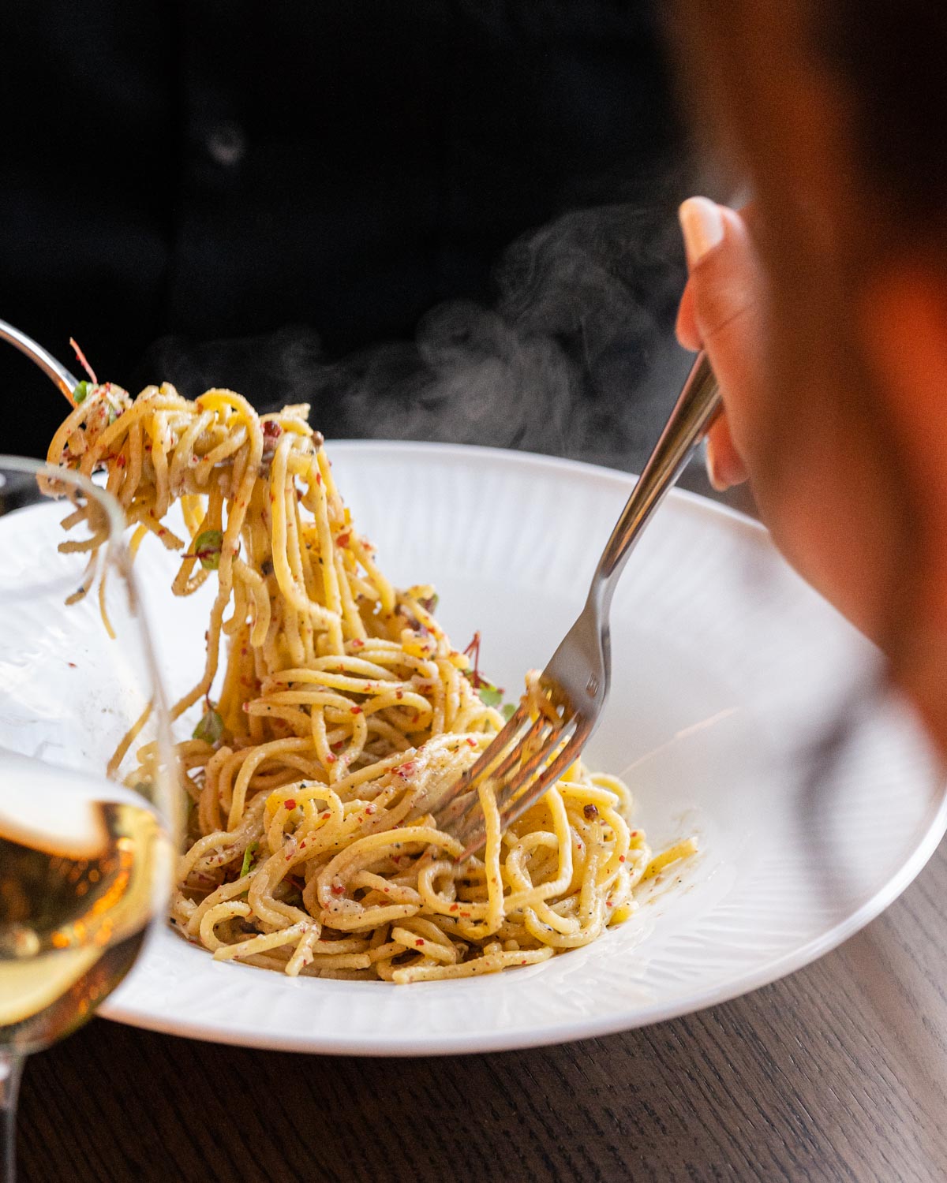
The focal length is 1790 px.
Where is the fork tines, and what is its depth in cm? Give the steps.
Pixel: (509, 775)
Opposite edges: (449, 833), (570, 714)
Size in the image = sqrt((570 - 449)^2 + (833 - 714)^2) = 170 px
Actual size ≈ 4.8 cm
Depth = focal length * actual size / size in the image = 1790 * 4.8 / 170 = 50.5 cm
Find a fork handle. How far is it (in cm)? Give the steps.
Pixel: (660, 472)
Opposite edges: (597, 598), (708, 361)
Size in the image = sqrt((708 - 597)^2 + (598 - 361)^2) = 262 px
Actual size ≈ 6.6 cm
Depth = focal length * actual size / size in the image = 1790 * 6.6 / 262 = 45.1 cm
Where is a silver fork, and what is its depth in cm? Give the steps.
Pixel: (580, 648)
Opposite edges: (463, 858), (712, 371)
Size in the image = sqrt((712 - 463)^2 + (858 - 371)^2) = 547 px
Actual size ≈ 14.8 cm
Depth = focal length * actual size / size in the image = 1790 * 14.8 / 547 = 48.4 cm
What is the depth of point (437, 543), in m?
0.644
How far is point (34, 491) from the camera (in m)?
0.342
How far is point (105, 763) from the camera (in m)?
0.348
